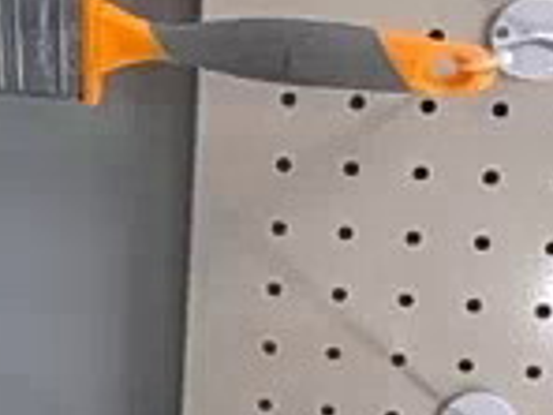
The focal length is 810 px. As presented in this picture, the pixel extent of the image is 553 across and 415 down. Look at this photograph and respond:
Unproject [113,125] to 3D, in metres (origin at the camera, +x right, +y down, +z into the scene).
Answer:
(-0.079, -0.040, 0.386)

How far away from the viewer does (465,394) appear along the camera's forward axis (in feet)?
1.30

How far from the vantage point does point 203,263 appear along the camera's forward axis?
0.38 m

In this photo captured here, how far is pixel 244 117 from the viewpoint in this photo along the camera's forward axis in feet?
1.18

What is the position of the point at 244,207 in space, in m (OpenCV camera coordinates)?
(-0.016, 0.000, 0.371)

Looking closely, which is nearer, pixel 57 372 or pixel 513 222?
pixel 513 222

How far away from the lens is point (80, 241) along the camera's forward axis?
0.40 meters

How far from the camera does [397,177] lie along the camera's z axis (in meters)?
0.37

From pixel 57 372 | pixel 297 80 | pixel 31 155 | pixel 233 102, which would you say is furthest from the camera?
pixel 57 372

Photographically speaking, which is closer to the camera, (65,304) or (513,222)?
(513,222)

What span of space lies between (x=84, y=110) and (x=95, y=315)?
0.11 meters

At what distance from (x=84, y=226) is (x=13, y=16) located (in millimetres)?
147

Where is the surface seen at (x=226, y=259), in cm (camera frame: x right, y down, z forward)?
(-2.4, 2.4, 37.7)

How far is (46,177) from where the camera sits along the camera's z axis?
392 mm

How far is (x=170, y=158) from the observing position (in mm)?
390

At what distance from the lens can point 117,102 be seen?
1.258 feet

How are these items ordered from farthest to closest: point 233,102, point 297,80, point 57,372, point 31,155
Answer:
point 57,372
point 31,155
point 233,102
point 297,80

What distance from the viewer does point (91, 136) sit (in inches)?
15.24

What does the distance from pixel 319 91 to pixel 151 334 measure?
15.2 cm

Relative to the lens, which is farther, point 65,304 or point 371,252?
point 65,304

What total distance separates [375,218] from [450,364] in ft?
0.25

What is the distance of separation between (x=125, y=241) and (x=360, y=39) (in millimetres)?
172

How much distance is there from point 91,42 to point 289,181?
123 millimetres
